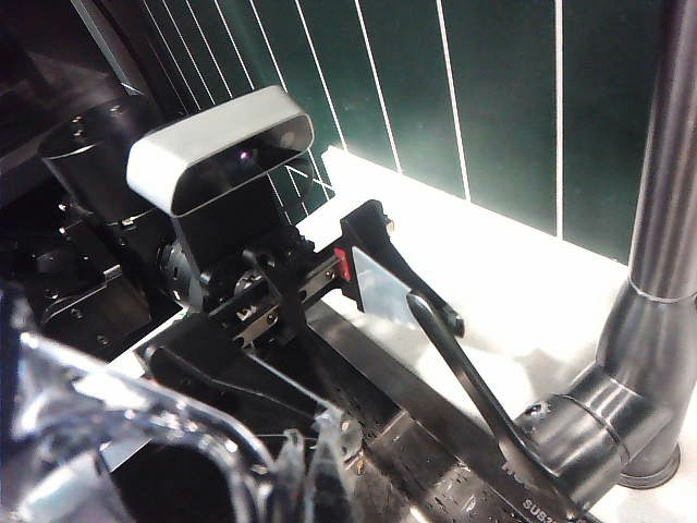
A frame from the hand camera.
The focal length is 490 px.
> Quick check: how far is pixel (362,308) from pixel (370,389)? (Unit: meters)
Straight line: 0.11 meters.
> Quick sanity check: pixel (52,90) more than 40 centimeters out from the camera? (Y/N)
Y
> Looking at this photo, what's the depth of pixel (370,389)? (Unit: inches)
Maybe 14 inches.
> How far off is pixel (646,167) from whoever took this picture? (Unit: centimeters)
Its depth is about 15 centimeters.
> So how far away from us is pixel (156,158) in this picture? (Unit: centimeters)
Somewhere near 18 centimeters.
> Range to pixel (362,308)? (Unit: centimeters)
It's about 27 centimeters away.
